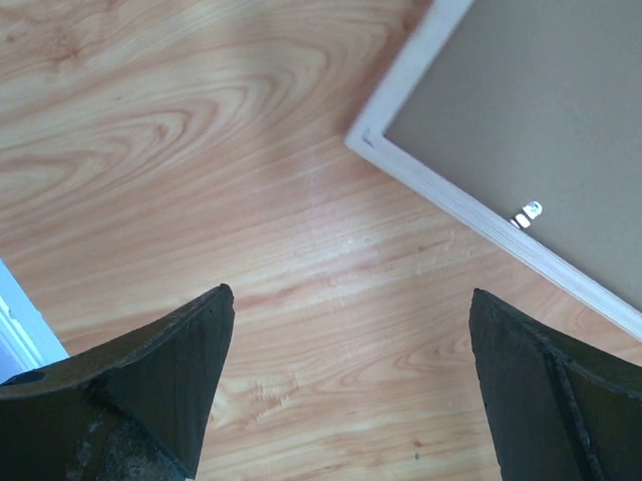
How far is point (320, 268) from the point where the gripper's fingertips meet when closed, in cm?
13.5

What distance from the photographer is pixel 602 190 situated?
0.809ft

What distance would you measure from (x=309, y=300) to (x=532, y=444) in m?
0.207

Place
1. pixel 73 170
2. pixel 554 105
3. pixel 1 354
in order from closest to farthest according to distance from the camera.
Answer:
pixel 554 105 < pixel 73 170 < pixel 1 354

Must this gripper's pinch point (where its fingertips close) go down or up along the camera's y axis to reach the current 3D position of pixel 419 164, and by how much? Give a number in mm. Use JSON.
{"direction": "up", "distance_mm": 62}

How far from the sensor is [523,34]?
221 mm

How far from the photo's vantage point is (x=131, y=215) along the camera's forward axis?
27.9 cm

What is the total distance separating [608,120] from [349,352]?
8.58 inches

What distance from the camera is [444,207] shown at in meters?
0.252

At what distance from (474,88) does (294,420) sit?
267 mm

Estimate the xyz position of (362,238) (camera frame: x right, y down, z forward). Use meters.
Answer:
(0.027, -0.001, 0.274)

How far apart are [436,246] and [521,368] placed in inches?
6.92

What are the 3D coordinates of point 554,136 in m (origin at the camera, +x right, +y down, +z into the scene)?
(0.133, -0.059, 0.238)

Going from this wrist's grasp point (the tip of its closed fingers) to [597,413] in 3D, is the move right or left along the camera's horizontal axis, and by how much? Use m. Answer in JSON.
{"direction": "right", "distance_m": 0.036}

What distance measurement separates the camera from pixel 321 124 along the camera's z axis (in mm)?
249

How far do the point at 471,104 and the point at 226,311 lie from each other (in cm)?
17.8

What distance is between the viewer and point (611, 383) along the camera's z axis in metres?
0.069

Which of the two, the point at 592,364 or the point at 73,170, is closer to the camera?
the point at 592,364

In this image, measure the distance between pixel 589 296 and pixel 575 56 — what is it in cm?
14.7

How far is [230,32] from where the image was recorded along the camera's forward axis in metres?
0.234

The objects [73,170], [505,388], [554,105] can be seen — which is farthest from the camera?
[73,170]

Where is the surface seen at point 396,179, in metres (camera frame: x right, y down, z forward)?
(0.046, -0.036, 0.258)

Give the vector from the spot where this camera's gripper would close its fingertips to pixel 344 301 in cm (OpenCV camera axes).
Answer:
(0.6, 2.2, 14.3)

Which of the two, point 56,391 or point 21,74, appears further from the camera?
point 21,74

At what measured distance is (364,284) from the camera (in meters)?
0.286

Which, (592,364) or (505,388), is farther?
(505,388)

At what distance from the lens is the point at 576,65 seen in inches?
8.80
